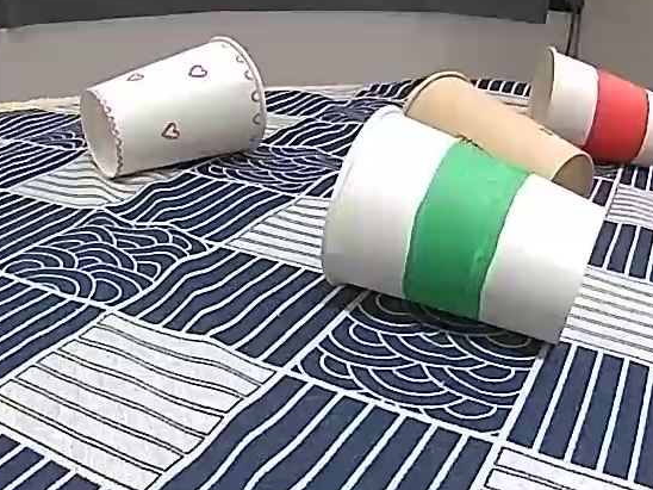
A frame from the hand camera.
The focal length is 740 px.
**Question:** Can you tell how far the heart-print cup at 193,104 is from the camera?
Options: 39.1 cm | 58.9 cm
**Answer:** 39.1 cm

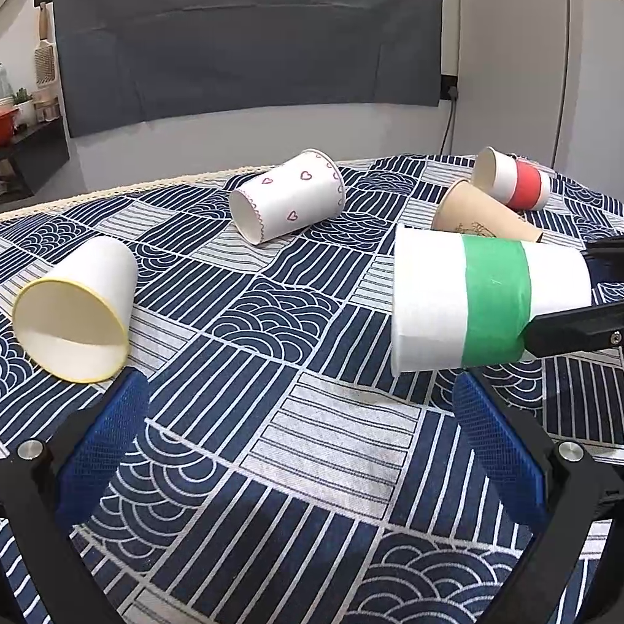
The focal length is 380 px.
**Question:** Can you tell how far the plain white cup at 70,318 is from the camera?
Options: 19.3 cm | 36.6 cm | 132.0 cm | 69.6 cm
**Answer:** 19.3 cm

